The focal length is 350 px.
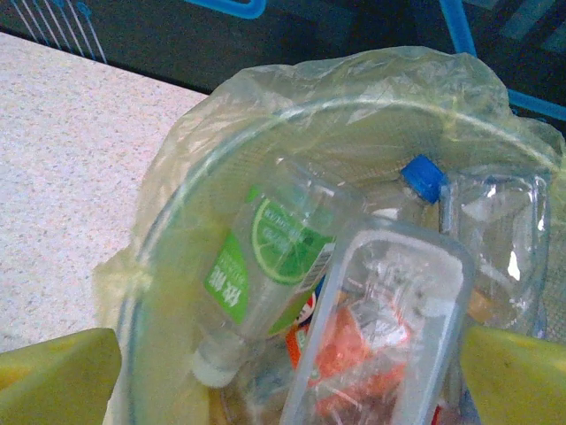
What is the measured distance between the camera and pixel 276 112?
0.175 m

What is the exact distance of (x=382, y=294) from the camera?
0.467 feet

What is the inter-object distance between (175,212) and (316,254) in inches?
2.98

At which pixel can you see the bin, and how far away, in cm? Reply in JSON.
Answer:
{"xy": [177, 212], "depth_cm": 15.2}

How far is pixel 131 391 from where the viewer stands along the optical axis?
12.8cm

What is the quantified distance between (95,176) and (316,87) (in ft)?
1.257

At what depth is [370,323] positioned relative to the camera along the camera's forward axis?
0.470 ft

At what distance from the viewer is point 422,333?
5.38 inches

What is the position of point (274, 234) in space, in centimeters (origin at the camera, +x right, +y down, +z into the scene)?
(-0.5, 1.0, 18.5)

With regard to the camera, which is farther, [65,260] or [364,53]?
[65,260]

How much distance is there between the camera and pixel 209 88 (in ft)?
1.709

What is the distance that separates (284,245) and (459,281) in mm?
84

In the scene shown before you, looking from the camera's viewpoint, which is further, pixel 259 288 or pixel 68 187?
pixel 68 187

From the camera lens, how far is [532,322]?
0.614 feet

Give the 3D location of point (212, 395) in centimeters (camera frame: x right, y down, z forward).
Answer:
(-4.8, 12.1, 23.2)

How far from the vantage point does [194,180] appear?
0.157m

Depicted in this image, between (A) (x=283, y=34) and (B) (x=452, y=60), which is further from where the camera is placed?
(A) (x=283, y=34)

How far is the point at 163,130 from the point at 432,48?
360mm
